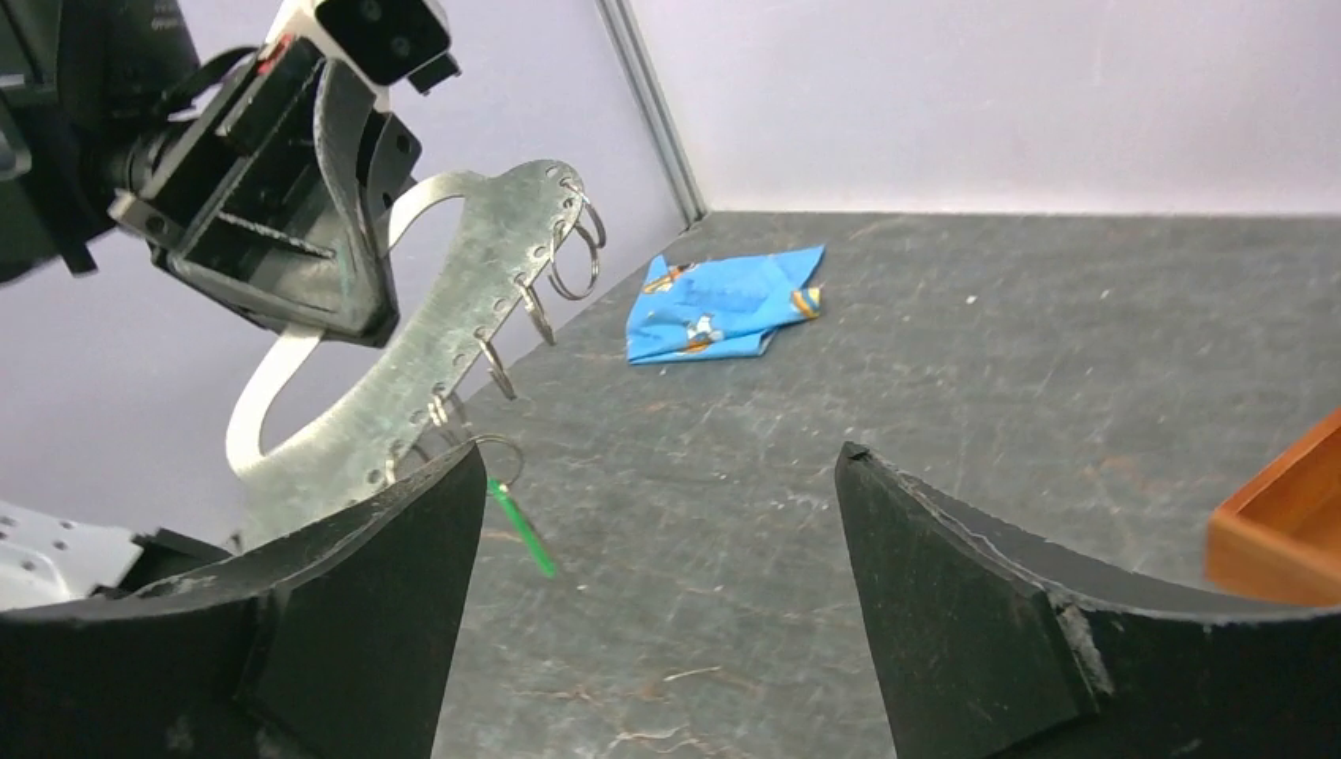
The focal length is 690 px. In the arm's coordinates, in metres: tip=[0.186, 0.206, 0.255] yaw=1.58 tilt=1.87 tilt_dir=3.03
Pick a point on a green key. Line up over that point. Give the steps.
Green key: at (522, 527)
Going straight down, the gripper lands: below the picture
Offset right in the picture ≈ -0.216 m
Offset up in the picture ≈ 0.282 m
Picture right, in the arm's axes = (cos(yaw), sin(yaw)) = (cos(1.58), sin(1.58)) = (-0.009, 1.000)
Picture up, in the arm's axes = (-sin(yaw), cos(yaw)) = (-1.000, -0.009)
Move = offset right × picture right + offset up × picture up = -0.216 × (-0.009, 1.000) + 0.282 × (-1.000, -0.009) = (-0.280, -0.219) m
Target = tip + move = (0.186, 0.206) + (-0.280, -0.219) = (-0.094, -0.013) m
Distance to move = √((-0.280)² + (-0.219)²) = 0.355 m
Lined up already (within 0.02 m)? 0.355 ≥ 0.02, so no
